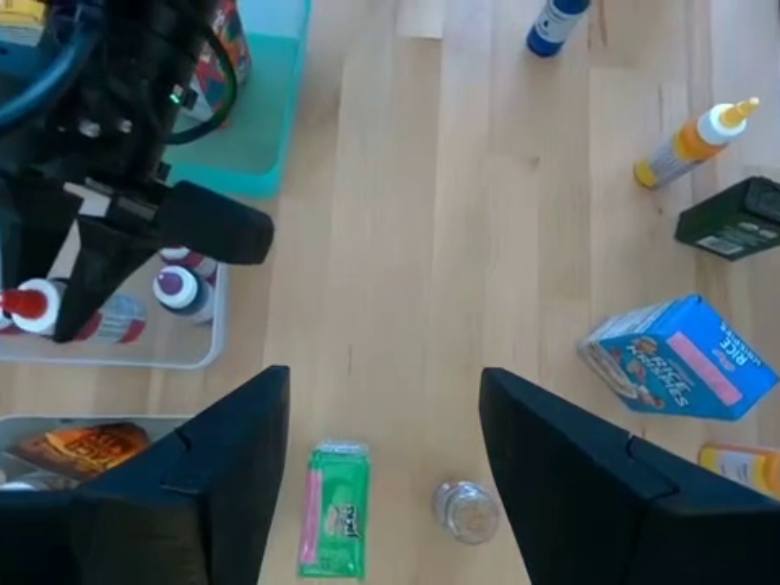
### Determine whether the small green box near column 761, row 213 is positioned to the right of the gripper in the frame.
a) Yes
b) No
a

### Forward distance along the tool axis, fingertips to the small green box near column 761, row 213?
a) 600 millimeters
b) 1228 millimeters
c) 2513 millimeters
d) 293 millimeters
d

